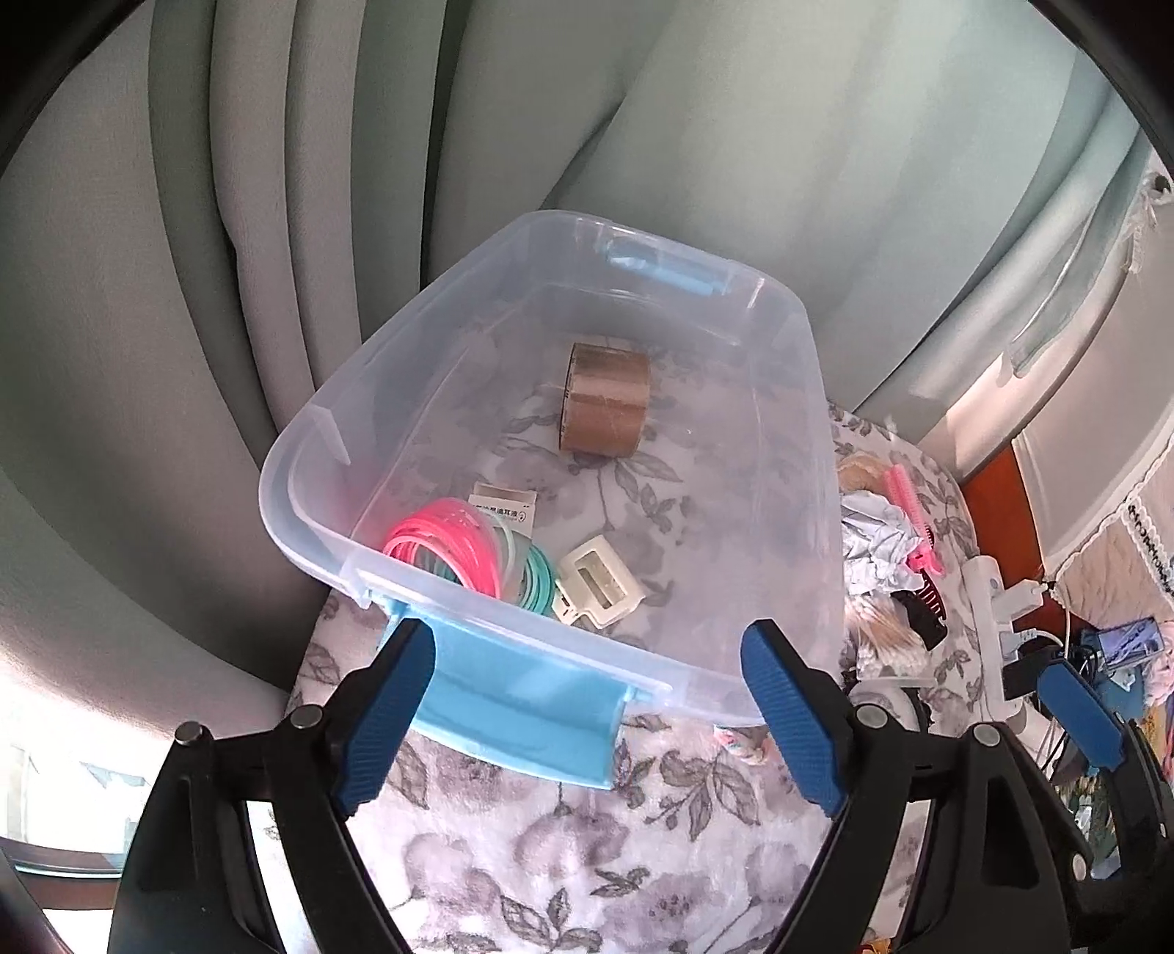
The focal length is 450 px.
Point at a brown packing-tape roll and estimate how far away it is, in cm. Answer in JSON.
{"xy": [609, 382], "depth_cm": 30.5}
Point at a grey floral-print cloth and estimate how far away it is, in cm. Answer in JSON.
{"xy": [695, 856], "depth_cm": 20.7}
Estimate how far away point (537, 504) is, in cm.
33.3
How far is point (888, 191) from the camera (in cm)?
25.0
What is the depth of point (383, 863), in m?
0.176
